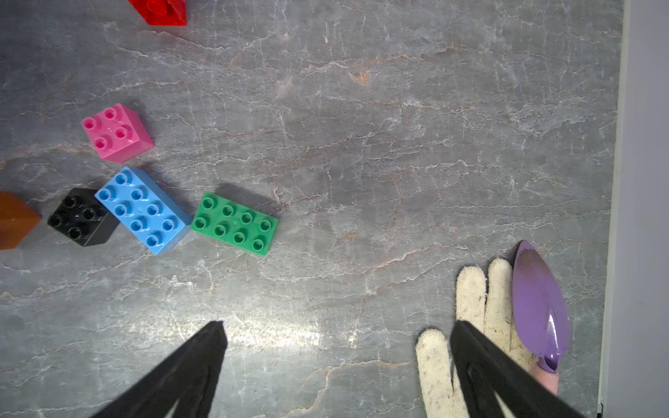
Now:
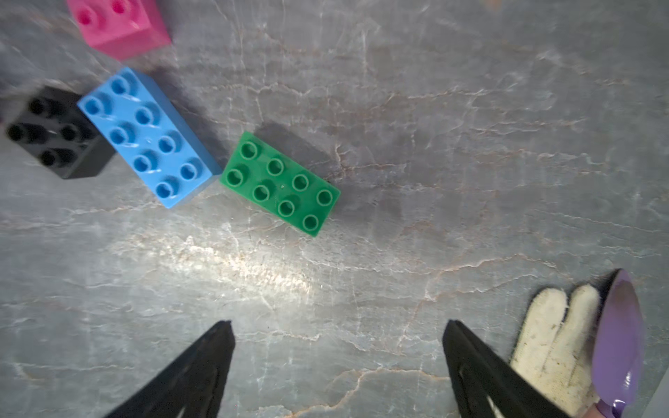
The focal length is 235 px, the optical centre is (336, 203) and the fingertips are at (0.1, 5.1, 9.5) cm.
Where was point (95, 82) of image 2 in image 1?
[105, 179]
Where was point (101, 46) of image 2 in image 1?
[109, 157]
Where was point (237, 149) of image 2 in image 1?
[200, 204]
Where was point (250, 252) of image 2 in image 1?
[221, 279]
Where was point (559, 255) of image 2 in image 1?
[467, 238]
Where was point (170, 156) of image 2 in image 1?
[155, 217]
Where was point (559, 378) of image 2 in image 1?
[501, 345]
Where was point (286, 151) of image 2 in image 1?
[238, 200]
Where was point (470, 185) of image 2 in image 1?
[379, 199]
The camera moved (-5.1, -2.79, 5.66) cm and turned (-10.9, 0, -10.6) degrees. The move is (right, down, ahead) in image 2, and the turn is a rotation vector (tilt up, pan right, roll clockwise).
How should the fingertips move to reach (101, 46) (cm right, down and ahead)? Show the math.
Same point in image 1: (109, 157)
Lens distortion: small, but non-square pixels can throw off triangulation
Depth ≈ 11.9 cm
Right of the camera ≈ -12.0 cm
Down from the camera ≈ -7.4 cm
Offset = (right, down, depth) - fingertips = (-12.0, -7.4, 11.9) - (0.1, 5.1, 9.5) = (-12.1, -12.5, 2.4) cm
Between the fingers? no
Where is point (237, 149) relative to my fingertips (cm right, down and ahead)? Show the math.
Same point in image 1: (200, 204)
Lens distortion: small
Without the rotation = (200, 204) rotated by (10.9, 0, 10.6) degrees = (203, 133)
Shift in x = 203 - 237 = -34 px
Pixels from centre = 203 - 336 = -133 px
Depth = (focal length * move right - pixels from centre * move ahead) / shift = (235 * (-5.1) - (-133) * 5.66) / (-34) = (-1198.5 - (-752.78)) / (-34) = -445.72 / (-34) = 13.1 cm
Right of the camera ≈ -5.6 cm
Down from the camera ≈ -2.8 cm
Offset = (right, down, depth) - fingertips = (-5.6, -2.8, 13.1) - (0.1, 5.1, 9.5) = (-5.7, -7.9, 3.6) cm
Between the fingers? no
